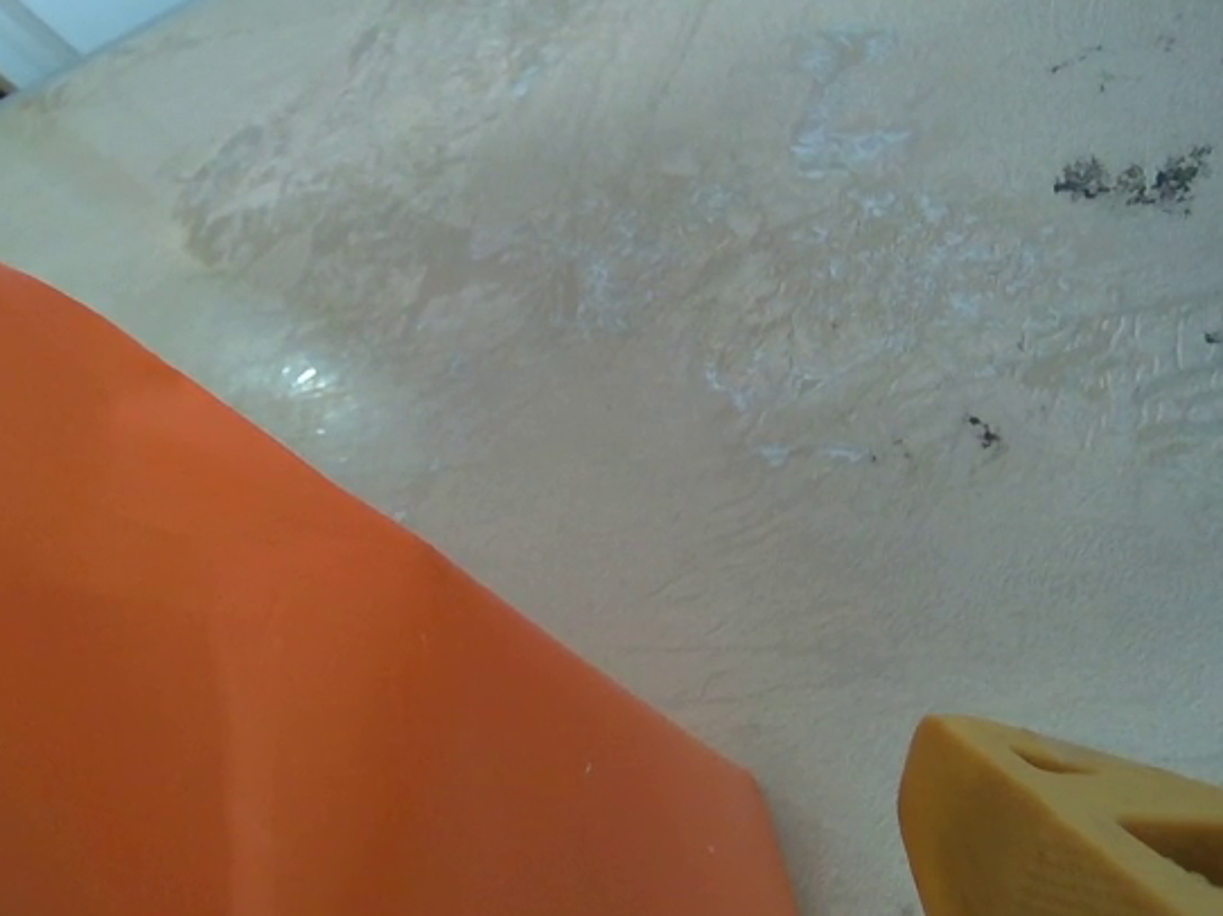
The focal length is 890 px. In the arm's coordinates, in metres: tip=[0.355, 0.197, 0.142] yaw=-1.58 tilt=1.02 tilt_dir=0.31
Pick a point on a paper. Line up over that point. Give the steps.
Paper: pixel (120, 668)
Going straight down, the gripper lands at: (737, 818)
Gap right in the picture ≈ -0.010 m
Gap up in the picture ≈ 0.002 m
Picture right, in the arm's axes = (cos(yaw), sin(yaw)) = (cos(-1.58), sin(-1.58)) = (-0.009, -1.000)
Picture up, in the arm's axes = (-sin(yaw), cos(yaw)) = (1.000, -0.009)
Move = gap right * picture right + gap up * picture up = -0.010 * (-0.009, -1.000) + 0.002 * (1.000, -0.009) = (0.002, 0.010) m
New position = tip + move = (0.355, 0.197) + (0.002, 0.010) = (0.357, 0.207) m
Length of the move = sqrt(0.002^2 + 0.010^2) = 0.010 m
Lined up before moving (within 0.02 m)? 0.010 < 0.02, so yes
